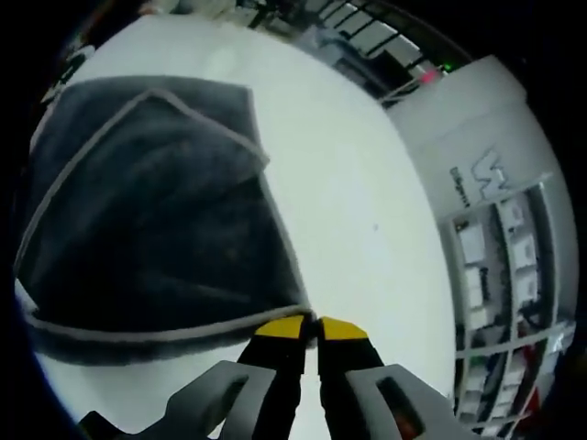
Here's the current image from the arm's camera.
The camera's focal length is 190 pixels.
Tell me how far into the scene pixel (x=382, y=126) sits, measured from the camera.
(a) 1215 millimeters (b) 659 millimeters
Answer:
b
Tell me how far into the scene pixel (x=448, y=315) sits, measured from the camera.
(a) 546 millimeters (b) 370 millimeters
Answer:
a
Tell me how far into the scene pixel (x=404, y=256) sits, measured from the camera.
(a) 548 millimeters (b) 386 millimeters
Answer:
b
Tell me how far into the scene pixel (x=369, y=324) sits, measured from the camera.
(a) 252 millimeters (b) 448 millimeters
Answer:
a
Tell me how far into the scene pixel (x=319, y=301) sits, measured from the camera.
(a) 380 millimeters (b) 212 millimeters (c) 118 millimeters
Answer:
b
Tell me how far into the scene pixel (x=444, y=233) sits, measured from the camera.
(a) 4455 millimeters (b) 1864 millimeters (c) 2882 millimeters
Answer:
b
